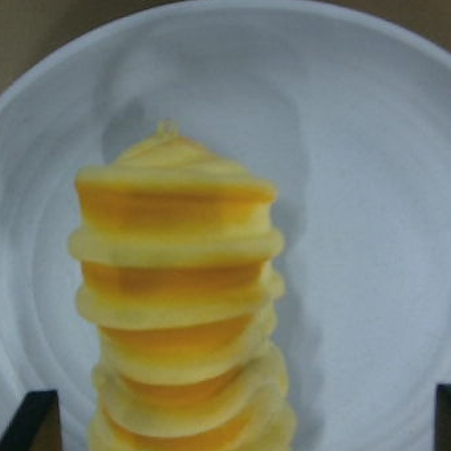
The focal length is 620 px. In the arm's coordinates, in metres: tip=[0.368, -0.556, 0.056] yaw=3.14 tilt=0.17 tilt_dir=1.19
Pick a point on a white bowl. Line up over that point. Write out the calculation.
White bowl: at (429, 265)
Spot straight below the gripper: (242, 366)
Error right in the picture ≈ 0.063 m
Error up in the picture ≈ 0.013 m
Picture right, in the arm's axes = (cos(yaw), sin(yaw)) = (cos(3.14), sin(3.14)) = (-1.000, 0.002)
Picture up, in the arm's axes = (-sin(yaw), cos(yaw)) = (-0.002, -1.000)
Move = error right · picture right + error up · picture up = 0.063 · (-1.000, 0.002) + 0.013 · (-0.002, -1.000) = (-0.063, -0.013) m
Goal = tip + move = (0.368, -0.556) + (-0.063, -0.013) = (0.305, -0.569) m
Distance to move = √((-0.063)² + (-0.013)²) = 0.064 m
Lined up already (within 0.02 m)? 0.064 ≥ 0.02, so no
